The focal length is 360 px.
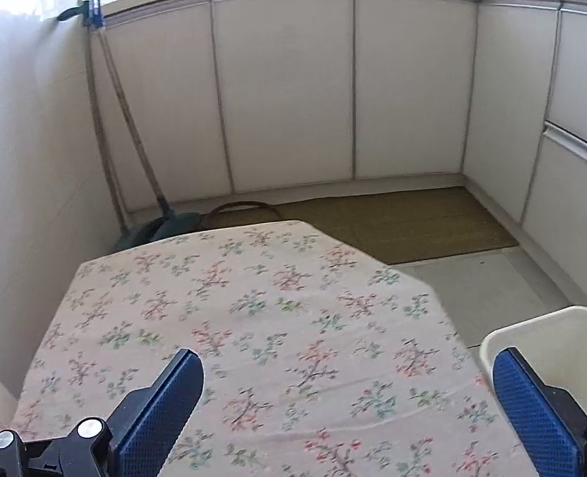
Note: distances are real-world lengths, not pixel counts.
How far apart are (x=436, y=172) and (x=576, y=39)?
0.729 meters

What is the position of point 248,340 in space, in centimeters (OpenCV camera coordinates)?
(-6.0, 12.9, 44.2)

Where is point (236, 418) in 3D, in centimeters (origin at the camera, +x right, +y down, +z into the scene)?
(-6.8, 19.2, 35.0)

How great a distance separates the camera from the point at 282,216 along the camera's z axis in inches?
47.13

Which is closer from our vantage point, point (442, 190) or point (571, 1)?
point (571, 1)

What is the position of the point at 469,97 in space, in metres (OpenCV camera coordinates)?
(0.577, -0.491, 1.042)

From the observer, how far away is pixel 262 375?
39.6cm

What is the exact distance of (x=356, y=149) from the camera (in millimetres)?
1137

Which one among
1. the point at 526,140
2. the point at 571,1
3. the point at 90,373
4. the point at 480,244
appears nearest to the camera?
the point at 90,373

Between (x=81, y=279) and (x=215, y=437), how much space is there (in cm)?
42.5

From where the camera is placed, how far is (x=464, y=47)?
946 millimetres

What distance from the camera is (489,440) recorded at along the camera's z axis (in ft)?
0.922

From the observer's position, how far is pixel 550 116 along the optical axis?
67.5 centimetres

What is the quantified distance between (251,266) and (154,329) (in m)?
0.179

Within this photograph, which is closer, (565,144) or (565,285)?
(565,144)

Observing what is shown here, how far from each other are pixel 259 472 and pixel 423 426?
174 millimetres

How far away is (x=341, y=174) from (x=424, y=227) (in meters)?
0.328

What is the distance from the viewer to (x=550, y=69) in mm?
632

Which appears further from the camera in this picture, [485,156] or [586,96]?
[485,156]

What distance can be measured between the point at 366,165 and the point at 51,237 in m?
0.973

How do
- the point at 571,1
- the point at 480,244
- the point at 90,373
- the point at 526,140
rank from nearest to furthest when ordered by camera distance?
the point at 90,373
the point at 571,1
the point at 526,140
the point at 480,244

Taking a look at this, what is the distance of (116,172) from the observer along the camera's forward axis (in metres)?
1.093

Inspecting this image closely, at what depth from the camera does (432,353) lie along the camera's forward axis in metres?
0.388
